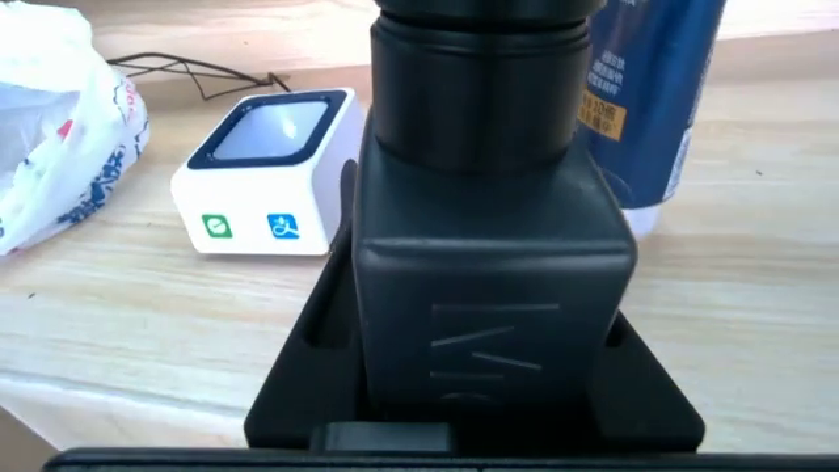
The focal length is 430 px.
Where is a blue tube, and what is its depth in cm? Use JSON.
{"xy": [653, 34], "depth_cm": 16.6}
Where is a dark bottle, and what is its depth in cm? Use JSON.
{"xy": [493, 243], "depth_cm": 5.6}
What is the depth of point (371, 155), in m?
0.07
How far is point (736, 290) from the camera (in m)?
0.20
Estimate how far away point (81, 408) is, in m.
0.21
